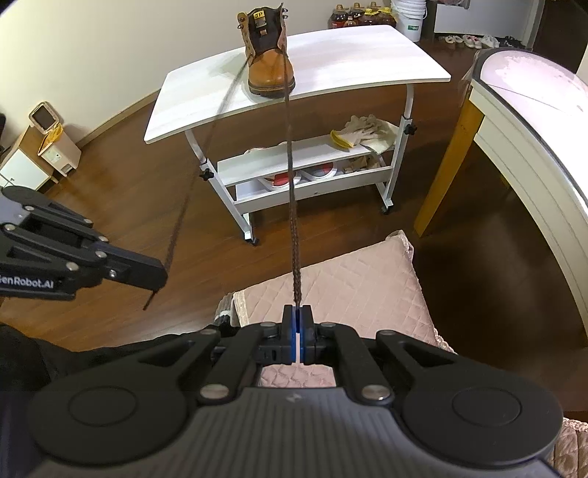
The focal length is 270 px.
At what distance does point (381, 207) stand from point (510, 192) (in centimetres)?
74.4

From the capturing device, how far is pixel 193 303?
1.061 metres

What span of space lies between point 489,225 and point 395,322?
85.7 centimetres

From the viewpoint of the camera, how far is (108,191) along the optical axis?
4.762 feet

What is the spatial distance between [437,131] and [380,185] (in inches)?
23.52

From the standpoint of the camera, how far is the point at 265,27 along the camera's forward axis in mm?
490

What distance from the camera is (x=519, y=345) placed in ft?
2.586

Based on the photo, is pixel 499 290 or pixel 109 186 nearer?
pixel 499 290

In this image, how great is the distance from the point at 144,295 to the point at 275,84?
103.4cm

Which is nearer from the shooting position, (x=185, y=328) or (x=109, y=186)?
(x=185, y=328)

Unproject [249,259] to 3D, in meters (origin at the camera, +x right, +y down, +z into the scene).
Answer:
(-0.181, 0.050, 1.103)

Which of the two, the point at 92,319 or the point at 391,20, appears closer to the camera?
the point at 92,319

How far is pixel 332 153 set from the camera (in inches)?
33.00

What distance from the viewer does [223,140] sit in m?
1.420

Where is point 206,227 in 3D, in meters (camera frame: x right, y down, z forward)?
(-0.395, -0.091, 1.195)

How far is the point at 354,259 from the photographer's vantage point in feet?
1.996

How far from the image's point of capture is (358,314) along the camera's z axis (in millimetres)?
560

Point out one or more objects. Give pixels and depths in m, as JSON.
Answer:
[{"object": "boot", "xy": [270, 72], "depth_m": 0.516}]
